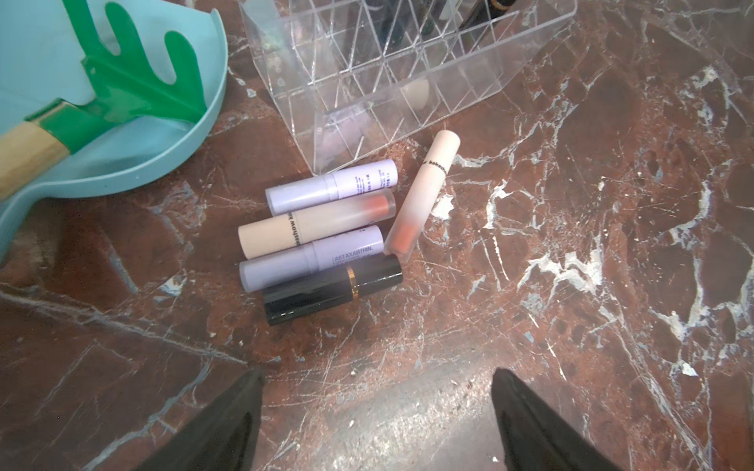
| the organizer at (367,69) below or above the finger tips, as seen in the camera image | above |
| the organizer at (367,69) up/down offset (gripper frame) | 4.0 inches up |
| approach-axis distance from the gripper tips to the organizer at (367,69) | 6.4 inches |
